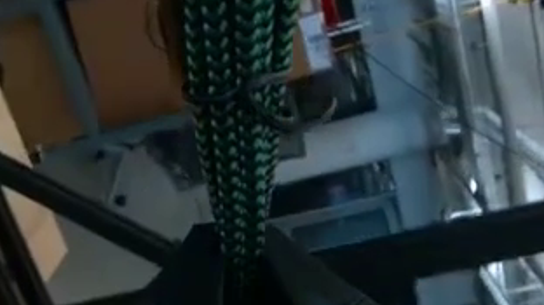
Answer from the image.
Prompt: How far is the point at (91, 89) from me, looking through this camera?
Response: approximately 208.0 cm

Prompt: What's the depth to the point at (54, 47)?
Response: approximately 202.4 cm

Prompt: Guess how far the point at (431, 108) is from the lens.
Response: approximately 520.0 cm

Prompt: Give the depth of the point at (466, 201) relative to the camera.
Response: approximately 551.2 cm

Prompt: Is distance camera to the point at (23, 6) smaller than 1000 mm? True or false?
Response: false

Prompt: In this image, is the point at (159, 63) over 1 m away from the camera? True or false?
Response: true

